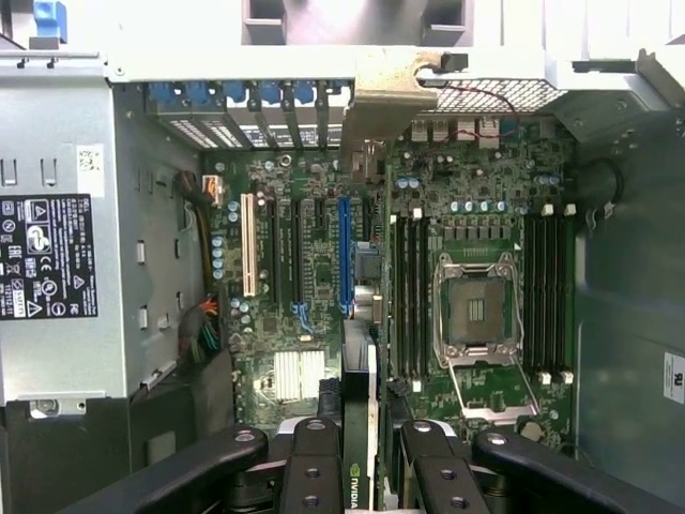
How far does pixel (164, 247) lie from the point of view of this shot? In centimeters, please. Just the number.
28.1
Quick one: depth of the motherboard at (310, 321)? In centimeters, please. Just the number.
36.9
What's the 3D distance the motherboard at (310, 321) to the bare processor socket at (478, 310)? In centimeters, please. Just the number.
14.9
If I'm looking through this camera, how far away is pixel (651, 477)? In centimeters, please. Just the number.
29.2
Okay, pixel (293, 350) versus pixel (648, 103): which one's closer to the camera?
pixel (648, 103)
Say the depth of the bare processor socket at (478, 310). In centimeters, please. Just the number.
37.3
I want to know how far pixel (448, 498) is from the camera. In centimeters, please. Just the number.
7.5
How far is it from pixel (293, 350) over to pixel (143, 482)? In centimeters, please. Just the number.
29.0
